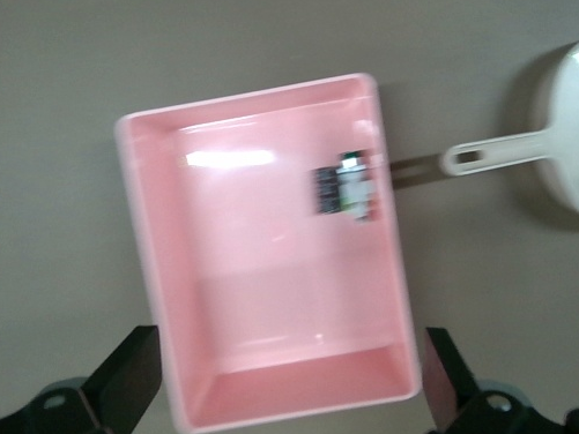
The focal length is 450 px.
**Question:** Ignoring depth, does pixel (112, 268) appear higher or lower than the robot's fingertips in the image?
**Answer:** higher

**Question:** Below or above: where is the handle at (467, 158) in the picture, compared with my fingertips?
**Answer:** above

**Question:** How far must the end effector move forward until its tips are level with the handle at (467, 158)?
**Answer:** 312 millimeters

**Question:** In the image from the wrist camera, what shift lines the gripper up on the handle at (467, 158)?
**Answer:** right 164 millimeters; up 62 millimeters

